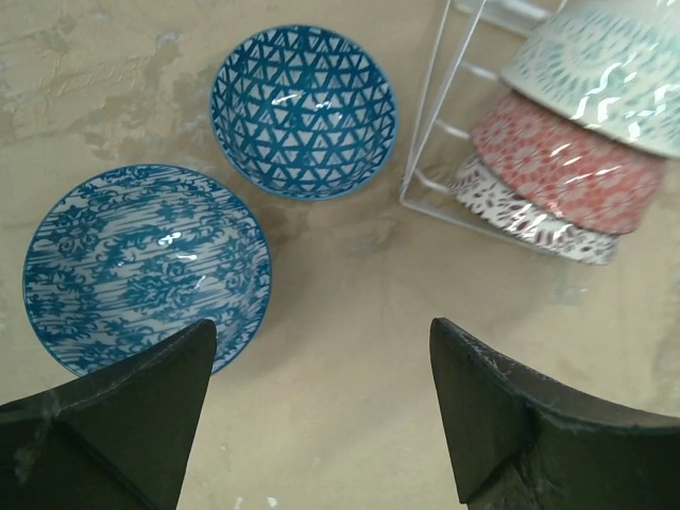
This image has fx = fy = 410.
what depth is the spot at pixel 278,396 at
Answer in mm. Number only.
282
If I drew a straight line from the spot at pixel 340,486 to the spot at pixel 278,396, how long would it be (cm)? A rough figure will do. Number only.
7
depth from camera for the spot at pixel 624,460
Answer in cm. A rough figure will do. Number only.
5
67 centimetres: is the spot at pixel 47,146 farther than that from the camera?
no
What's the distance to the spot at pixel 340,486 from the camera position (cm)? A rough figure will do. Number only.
28
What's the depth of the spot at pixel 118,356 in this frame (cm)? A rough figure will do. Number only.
22
